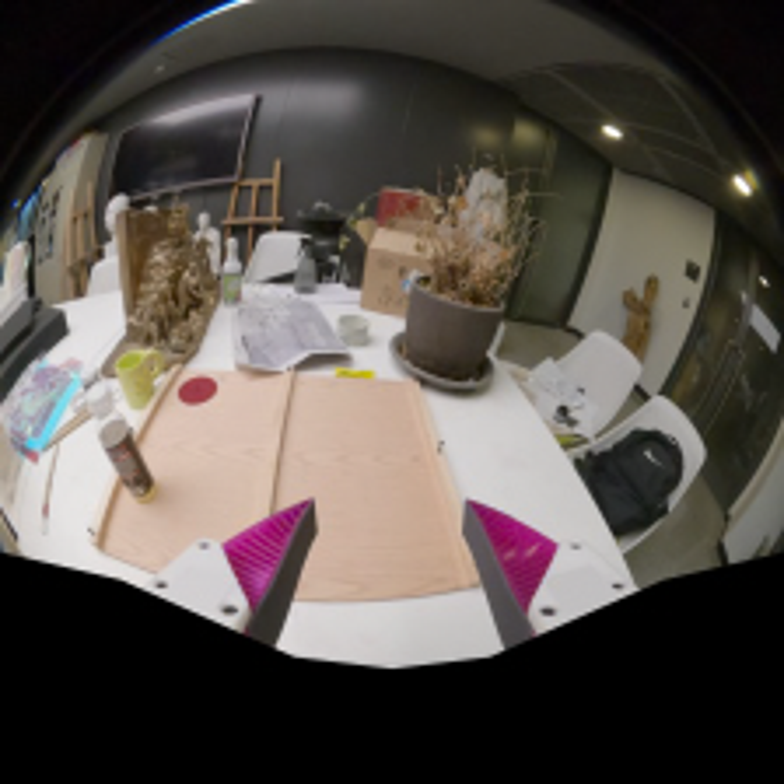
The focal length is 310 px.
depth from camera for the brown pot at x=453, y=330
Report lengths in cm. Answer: Around 62.4 cm.
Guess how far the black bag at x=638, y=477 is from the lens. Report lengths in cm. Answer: Around 71.6 cm.
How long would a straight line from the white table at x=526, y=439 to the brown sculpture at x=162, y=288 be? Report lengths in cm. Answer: Around 88.2 cm.
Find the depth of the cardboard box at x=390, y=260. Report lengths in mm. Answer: Around 891 mm.
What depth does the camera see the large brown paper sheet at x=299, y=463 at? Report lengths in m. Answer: Around 0.455 m.
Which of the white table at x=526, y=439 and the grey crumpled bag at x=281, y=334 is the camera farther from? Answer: The grey crumpled bag.
